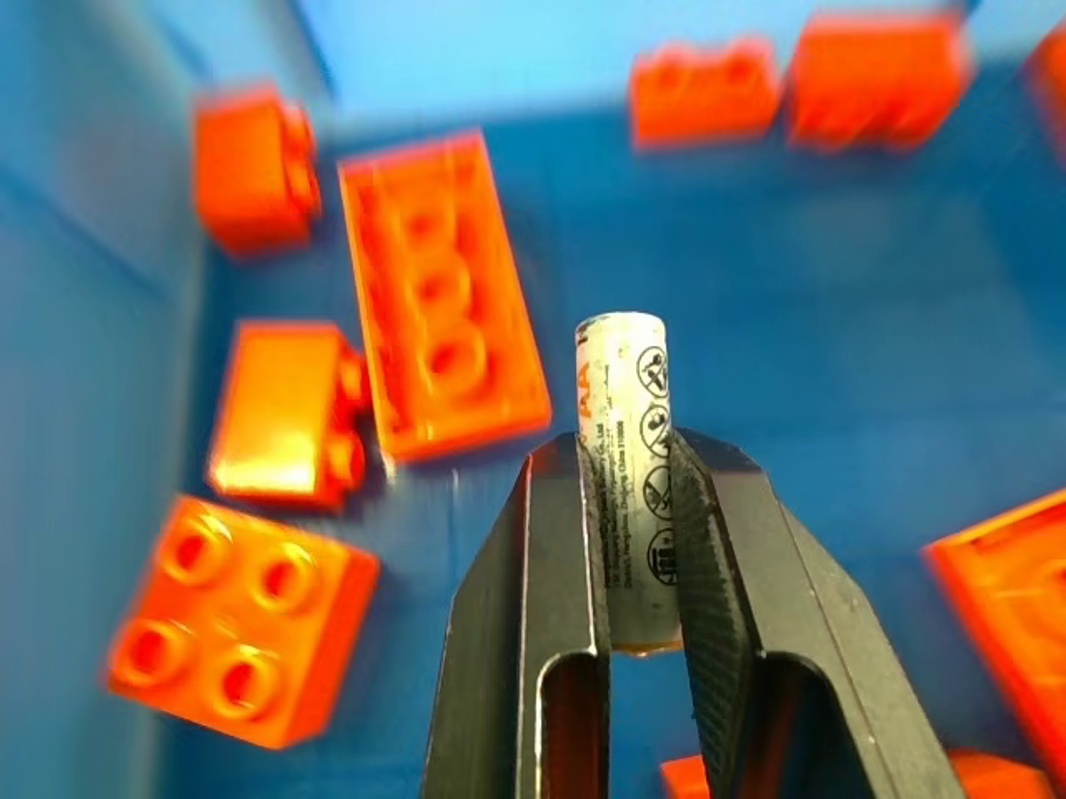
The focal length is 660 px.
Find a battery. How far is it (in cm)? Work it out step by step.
Location: (628, 483)
Endpoints: (617, 312), (639, 652)
Size in pixels = √((639 - 617)² + (652 - 312)²) = 341 px
Actual size ≈ 4.9 cm
Depth = focal length × actual size / size in pixels = 660 × 4.9 / 341 = 9.5 cm
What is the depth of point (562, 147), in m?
0.163
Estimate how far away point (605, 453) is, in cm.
9.4
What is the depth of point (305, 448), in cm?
12.6
